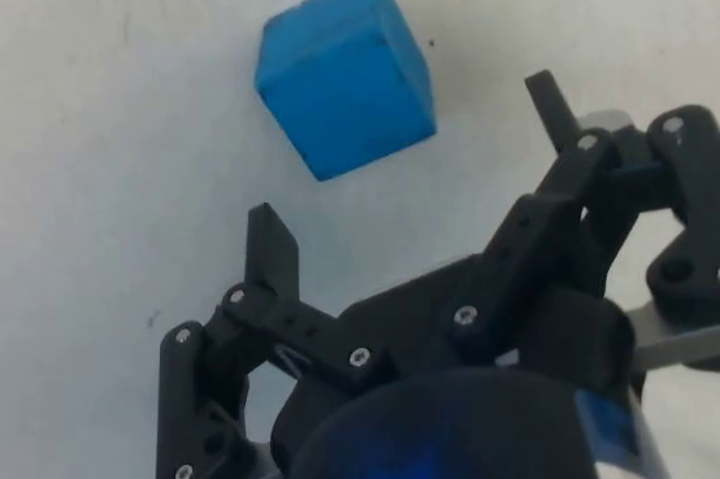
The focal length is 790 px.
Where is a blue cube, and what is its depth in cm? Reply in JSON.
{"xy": [341, 72], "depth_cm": 27.1}
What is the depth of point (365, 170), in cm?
35.9
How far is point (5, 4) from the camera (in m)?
0.314
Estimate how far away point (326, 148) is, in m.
0.293
